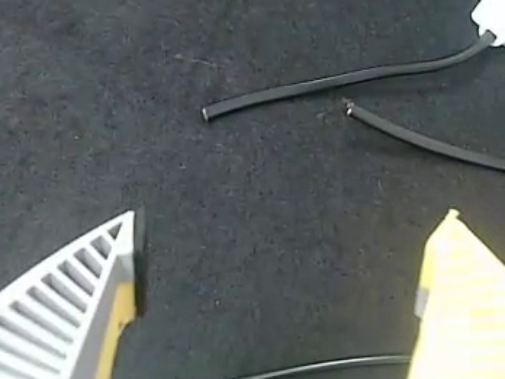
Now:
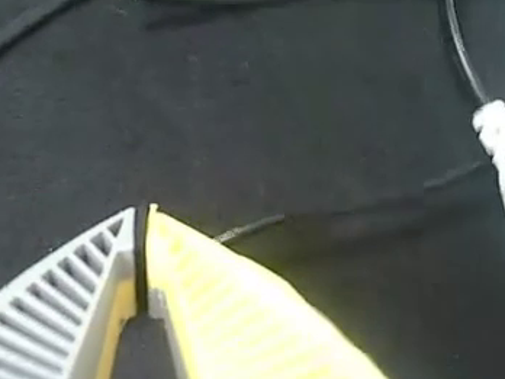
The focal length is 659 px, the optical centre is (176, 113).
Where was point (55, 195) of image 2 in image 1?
[238, 256]
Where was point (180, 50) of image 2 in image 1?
[371, 173]
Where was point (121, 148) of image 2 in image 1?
[300, 238]
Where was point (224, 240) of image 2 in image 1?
[366, 351]
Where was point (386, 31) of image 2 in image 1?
out of view
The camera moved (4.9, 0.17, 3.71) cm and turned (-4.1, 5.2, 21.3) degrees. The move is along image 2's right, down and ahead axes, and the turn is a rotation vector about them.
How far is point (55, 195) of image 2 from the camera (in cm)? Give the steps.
Same point in image 1: (238, 256)
Lens distortion: small
Without the rotation = (238, 256) rotated by (4.1, -5.2, -21.3) degrees = (217, 187)
Disparity in x = 217 − 55 = 162 px
Pixels from centre = 217 − 176 = 41 px
Depth = (focal length × move right − pixels from centre × move ahead) / disparity = (659 × 4.9 − 41 × 3.71) / 162 = (3229.1 − 152.11) / 162 = 3076.99 / 162 = 19.0 cm
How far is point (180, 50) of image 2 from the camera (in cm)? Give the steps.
Same point in image 1: (371, 173)
Lens distortion: small
Without the rotation = (371, 173) rotated by (4.1, -5.2, -21.3) degrees = (308, 64)
Disparity in x = 308 − 180 = 128 px
Pixels from centre = 308 − 176 = 132 px
Depth = (focal length × move right − pixels from centre × move ahead) / disparity = (659 × 4.9 − 132 × 3.71) / 128 = (3229.1 − 489.72) / 128 = 2739.38 / 128 = 21.4 cm
